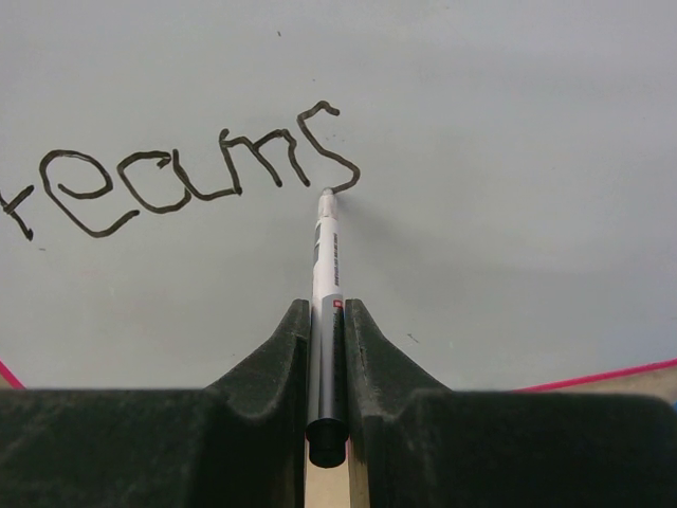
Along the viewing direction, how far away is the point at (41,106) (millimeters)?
about 179 millimeters
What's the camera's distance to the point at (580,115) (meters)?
about 0.189 meters
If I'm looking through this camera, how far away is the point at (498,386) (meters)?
about 0.287 meters
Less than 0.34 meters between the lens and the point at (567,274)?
yes
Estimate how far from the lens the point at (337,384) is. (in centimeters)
about 10.7 centimeters
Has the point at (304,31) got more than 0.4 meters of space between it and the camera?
no
